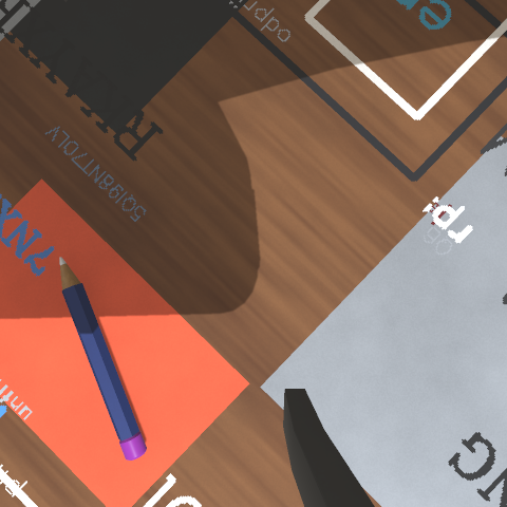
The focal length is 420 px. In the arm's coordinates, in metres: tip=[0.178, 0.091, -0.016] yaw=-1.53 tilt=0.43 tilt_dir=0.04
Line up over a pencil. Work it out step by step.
Pencil: pixel (101, 364)
Where the gripper would land: (163, 366)
Offset right in the image ≈ -0.026 m
Offset up in the image ≈ 0.003 m
Image right, in the arm's axes = (cos(yaw), sin(yaw)) = (cos(-1.53), sin(-1.53)) = (0.041, -0.999)
Image up, in the arm's axes = (-sin(yaw), cos(yaw)) = (0.999, 0.041)
Move = offset right × image right + offset up × image up = -0.026 × (0.041, -0.999) + 0.003 × (0.999, 0.041) = (0.002, 0.026) m
Goal = tip + move = (0.178, 0.091) + (0.002, 0.026) = (0.180, 0.117) m
Distance to move = √(0.002² + 0.026²) = 0.026 m
Lined up already (within 0.02 m)? 0.026 ≥ 0.02, so no
